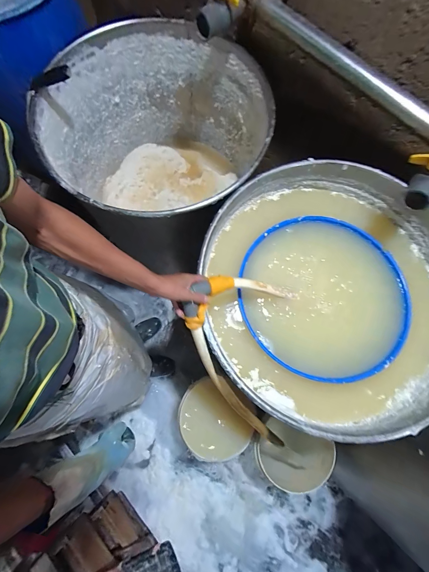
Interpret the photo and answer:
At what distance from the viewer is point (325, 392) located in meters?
0.812

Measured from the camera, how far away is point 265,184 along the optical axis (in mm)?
865

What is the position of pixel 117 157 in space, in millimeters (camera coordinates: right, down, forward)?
(-523, -690, 1408)

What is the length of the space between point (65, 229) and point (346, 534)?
173.4 cm

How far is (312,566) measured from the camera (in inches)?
47.51

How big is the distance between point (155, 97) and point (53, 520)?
151.0cm

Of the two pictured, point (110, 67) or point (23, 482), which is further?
point (110, 67)

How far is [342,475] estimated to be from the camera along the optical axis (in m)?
1.173

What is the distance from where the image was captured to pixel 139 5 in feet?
4.116

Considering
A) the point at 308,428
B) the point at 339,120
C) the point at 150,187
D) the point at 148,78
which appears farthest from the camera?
the point at 150,187

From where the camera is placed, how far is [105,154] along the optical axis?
1.317 metres

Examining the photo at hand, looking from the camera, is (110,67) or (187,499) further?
(187,499)

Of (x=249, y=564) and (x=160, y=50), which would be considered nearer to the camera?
(x=160, y=50)

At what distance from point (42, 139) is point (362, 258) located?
3.681 feet

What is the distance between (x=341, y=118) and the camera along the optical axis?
100.6 centimetres

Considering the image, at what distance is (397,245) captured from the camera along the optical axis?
94.6cm

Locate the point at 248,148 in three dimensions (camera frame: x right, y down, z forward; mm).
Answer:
(159, -643, 1224)

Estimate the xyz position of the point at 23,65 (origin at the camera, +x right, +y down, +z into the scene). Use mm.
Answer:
(-618, -714, 850)

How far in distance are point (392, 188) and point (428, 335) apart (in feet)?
1.621

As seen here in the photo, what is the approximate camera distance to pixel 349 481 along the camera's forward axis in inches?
44.95

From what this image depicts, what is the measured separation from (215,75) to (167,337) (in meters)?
1.252

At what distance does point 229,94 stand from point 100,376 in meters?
1.197

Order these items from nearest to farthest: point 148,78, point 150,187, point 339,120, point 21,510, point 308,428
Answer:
point 21,510, point 308,428, point 339,120, point 148,78, point 150,187
